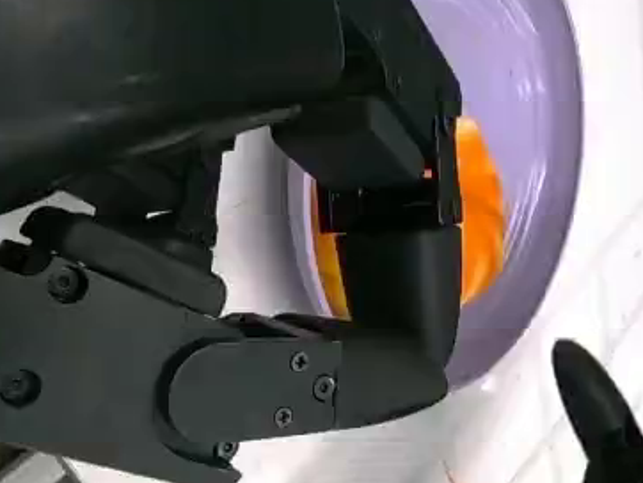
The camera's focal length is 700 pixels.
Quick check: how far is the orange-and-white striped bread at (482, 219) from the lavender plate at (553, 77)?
About 10.8 cm.
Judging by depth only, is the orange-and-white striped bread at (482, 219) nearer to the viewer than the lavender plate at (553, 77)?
Yes.
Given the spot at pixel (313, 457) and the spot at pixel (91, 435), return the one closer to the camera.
The spot at pixel (91, 435).
